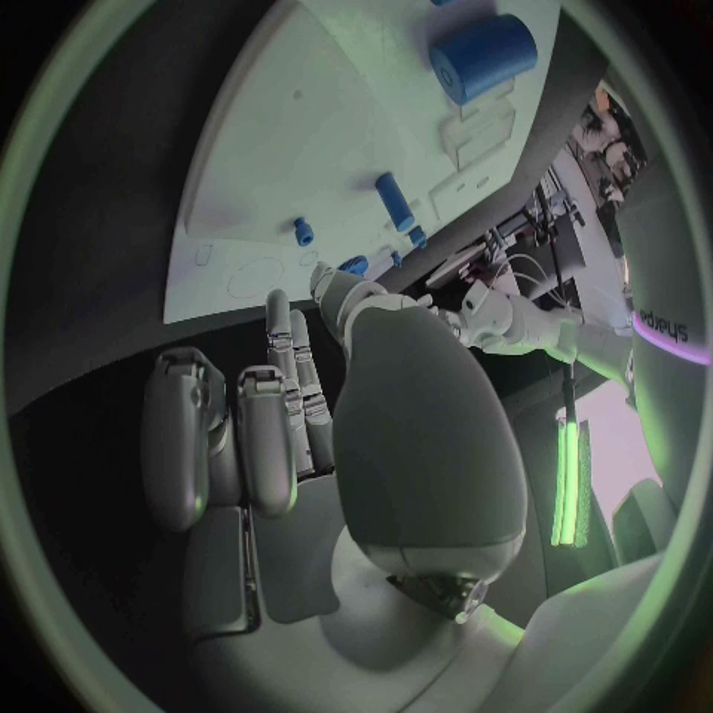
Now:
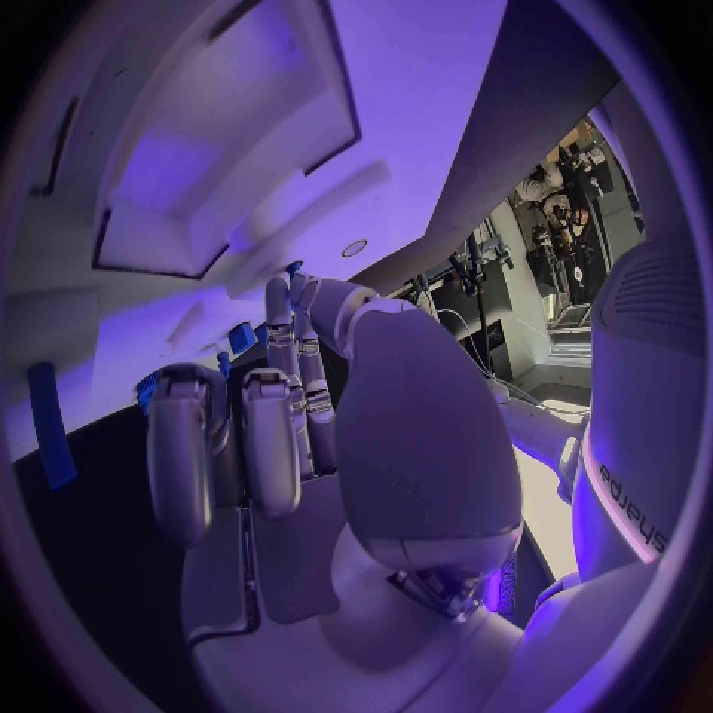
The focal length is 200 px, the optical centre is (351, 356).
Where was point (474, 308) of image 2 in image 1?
[549, 262]
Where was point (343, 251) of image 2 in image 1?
[478, 185]
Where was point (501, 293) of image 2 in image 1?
[573, 249]
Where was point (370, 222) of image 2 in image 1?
[493, 168]
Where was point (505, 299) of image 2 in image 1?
[578, 255]
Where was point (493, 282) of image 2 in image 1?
[565, 239]
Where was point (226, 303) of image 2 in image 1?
[426, 204]
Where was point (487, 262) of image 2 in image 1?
[557, 217]
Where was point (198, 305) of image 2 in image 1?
[417, 200]
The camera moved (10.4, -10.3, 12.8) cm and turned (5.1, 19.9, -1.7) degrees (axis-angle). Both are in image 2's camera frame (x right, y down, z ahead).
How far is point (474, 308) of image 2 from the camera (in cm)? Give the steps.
Same point in image 1: (549, 262)
Lens distortion: too large to triangulate
Estimated depth ≈ 128.5 cm
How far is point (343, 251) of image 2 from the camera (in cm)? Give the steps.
Same point in image 1: (478, 185)
Lens distortion: too large to triangulate
Estimated depth ≈ 14.3 cm
